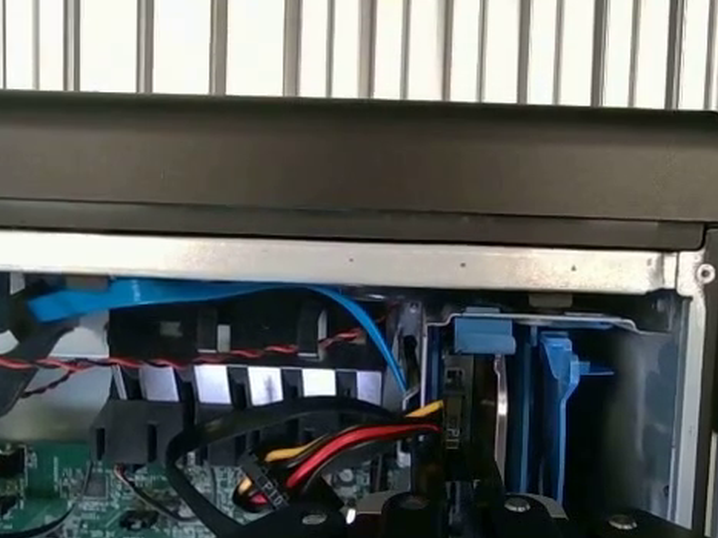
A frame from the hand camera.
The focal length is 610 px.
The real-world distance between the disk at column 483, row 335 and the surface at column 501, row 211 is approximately 36 mm.
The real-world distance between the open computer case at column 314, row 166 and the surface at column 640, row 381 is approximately 125 mm.
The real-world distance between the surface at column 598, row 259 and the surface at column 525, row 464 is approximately 89 mm.
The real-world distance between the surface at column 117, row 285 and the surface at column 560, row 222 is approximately 119 mm.
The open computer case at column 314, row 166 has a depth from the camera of 154 mm.
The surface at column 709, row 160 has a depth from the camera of 146 mm.
